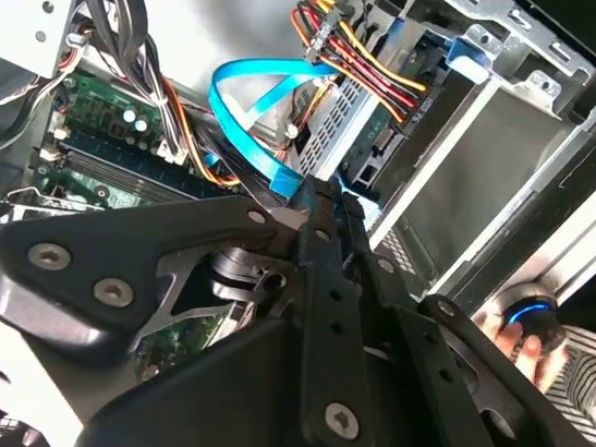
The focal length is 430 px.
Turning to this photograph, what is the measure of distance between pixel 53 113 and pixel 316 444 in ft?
1.026

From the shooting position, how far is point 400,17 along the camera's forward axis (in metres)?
0.200

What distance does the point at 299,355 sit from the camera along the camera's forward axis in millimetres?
73

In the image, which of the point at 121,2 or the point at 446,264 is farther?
the point at 446,264

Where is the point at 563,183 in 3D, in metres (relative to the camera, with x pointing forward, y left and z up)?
(0.187, -0.116, 0.017)

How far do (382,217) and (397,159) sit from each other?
0.031 meters

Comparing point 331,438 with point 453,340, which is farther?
point 453,340

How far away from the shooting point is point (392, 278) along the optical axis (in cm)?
12.1

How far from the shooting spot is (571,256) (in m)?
0.450

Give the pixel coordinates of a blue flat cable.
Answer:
[224,112]

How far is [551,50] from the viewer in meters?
0.161

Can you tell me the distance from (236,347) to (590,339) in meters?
0.806

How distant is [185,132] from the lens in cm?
26.2

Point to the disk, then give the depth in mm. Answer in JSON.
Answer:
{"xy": [360, 121], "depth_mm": 191}

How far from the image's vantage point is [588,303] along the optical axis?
2.369 ft

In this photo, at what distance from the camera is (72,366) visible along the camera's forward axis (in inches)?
2.62

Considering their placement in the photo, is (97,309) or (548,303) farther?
(548,303)

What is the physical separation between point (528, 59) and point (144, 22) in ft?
0.533

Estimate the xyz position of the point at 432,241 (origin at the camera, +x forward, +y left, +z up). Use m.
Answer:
(0.276, -0.086, -0.012)
